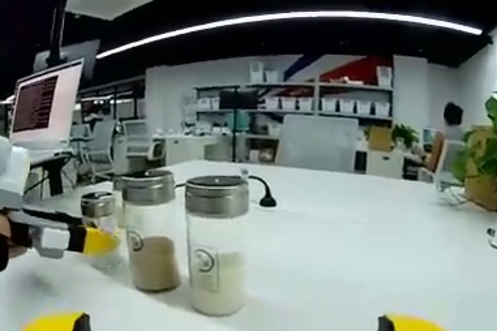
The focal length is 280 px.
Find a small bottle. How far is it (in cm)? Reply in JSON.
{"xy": [217, 198], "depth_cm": 21.2}
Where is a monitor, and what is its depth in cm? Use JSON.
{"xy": [46, 94], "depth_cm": 60.7}
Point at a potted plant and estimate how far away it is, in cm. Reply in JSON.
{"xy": [402, 133], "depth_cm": 262.6}
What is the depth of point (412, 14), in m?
2.40
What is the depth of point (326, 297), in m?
0.27
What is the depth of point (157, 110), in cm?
550.1
